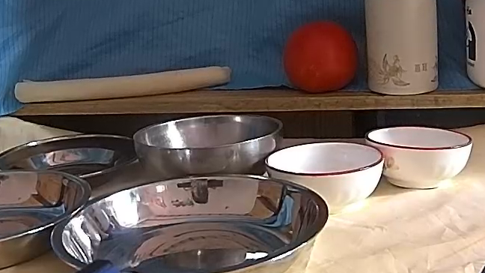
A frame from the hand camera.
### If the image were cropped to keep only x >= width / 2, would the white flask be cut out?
No

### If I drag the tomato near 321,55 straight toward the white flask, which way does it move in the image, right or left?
Right

